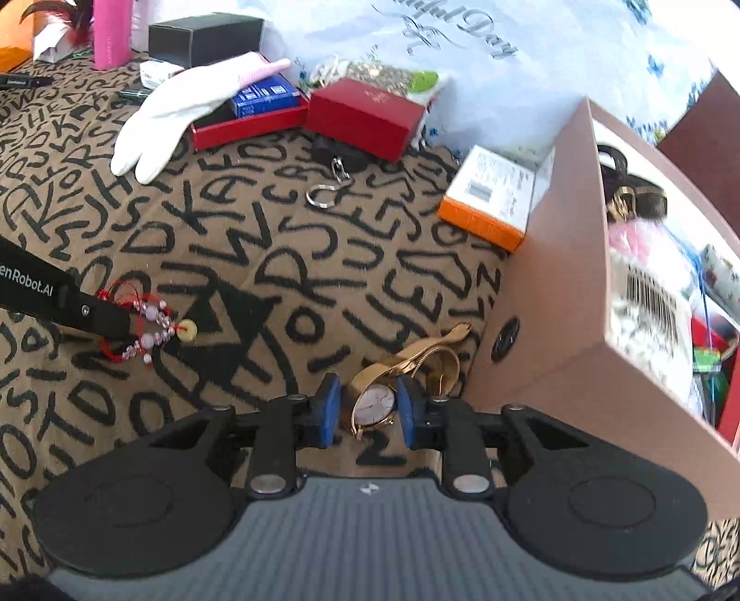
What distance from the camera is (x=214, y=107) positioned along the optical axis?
0.732 ft

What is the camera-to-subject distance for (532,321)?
0.144 m

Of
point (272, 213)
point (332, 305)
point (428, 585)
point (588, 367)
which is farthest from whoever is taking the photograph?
point (272, 213)

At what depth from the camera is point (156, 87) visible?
266 millimetres

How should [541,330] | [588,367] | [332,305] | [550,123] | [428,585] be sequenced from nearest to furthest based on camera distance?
[428,585] → [588,367] → [541,330] → [332,305] → [550,123]

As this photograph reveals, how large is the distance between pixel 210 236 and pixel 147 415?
0.381 ft

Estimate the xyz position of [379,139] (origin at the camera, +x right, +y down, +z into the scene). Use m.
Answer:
(0.006, -0.122, 0.236)

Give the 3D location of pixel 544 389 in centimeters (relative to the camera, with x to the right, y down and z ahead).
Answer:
(6.3, 3.2, 11.3)

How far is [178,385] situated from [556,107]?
353mm

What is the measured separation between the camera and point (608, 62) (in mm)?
181

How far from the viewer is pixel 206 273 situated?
188mm

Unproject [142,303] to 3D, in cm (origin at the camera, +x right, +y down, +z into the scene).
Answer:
(-13.4, 0.0, 17.0)

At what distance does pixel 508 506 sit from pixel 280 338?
151mm

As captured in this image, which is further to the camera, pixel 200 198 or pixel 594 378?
pixel 200 198

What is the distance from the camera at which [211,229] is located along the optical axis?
0.666ft

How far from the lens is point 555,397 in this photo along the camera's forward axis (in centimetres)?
11.3

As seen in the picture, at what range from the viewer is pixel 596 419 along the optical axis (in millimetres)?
109

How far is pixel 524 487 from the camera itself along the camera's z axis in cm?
5.2

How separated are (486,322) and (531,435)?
15.1 centimetres

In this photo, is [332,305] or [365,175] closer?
[332,305]

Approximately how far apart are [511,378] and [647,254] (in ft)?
0.501

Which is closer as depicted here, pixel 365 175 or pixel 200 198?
pixel 200 198

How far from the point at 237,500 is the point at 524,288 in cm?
17.2
